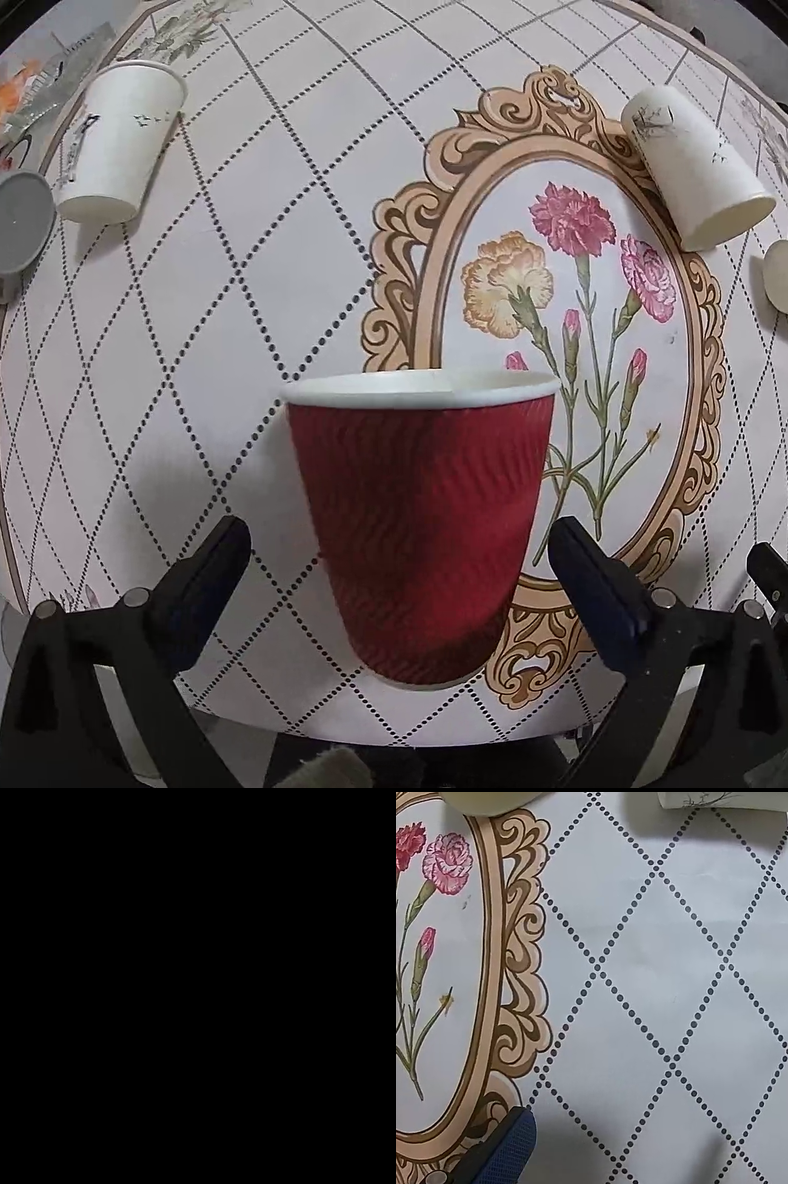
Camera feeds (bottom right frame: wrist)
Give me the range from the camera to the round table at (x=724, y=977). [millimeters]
159 millimeters

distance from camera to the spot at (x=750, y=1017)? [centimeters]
16 centimeters

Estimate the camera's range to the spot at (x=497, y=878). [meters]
0.17 meters

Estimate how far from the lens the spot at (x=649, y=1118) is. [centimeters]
16 centimeters

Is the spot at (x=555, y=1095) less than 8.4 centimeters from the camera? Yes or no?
no

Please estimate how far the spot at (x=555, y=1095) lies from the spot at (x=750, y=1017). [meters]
0.11 meters

